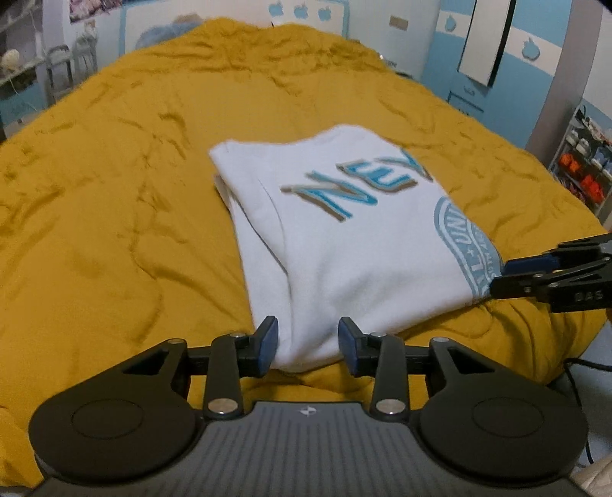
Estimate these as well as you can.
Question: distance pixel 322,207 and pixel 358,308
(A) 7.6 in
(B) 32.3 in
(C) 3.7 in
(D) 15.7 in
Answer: C

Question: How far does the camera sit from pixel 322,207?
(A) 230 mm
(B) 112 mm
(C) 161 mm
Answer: A

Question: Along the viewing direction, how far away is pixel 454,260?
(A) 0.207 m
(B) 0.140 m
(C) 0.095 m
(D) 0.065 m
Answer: A

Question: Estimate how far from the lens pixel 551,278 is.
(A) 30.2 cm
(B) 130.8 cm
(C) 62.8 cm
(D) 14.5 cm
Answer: D

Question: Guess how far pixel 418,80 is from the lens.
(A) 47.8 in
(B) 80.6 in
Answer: B

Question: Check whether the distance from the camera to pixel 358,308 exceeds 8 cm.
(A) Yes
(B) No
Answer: A

